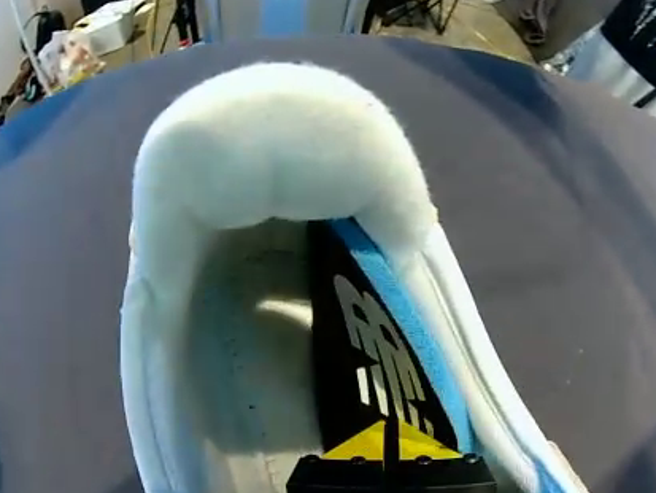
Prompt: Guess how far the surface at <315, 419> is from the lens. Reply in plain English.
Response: The surface at <315, 419> lies at roughly 12.8 cm from the camera.

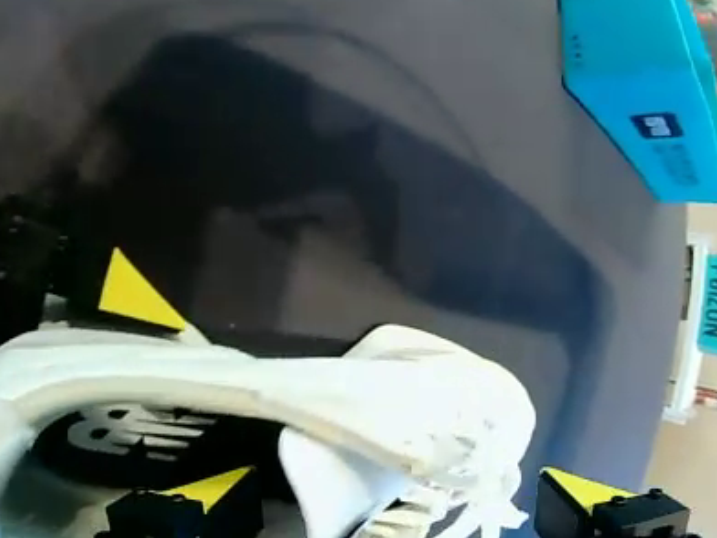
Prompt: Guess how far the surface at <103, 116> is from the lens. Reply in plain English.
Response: The surface at <103, 116> lies at roughly 13.5 cm from the camera.

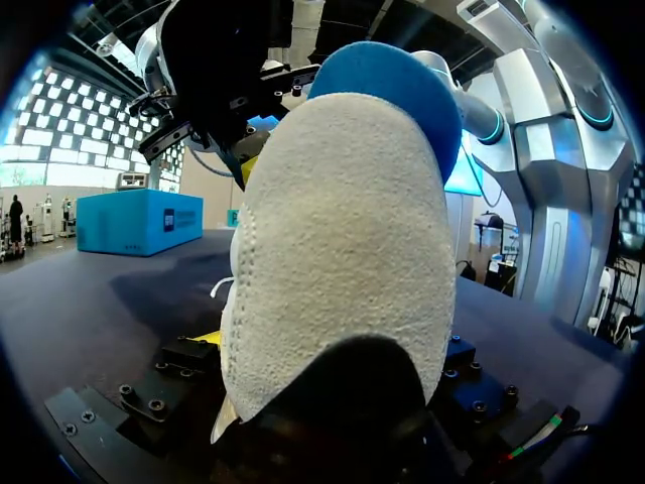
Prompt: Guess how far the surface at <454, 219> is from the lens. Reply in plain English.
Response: The surface at <454, 219> lies at roughly 233.3 cm from the camera.

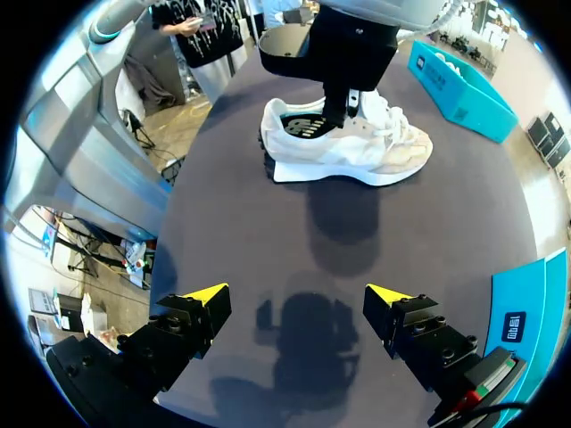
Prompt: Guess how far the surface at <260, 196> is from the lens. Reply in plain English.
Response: The surface at <260, 196> lies at roughly 29.4 cm from the camera.

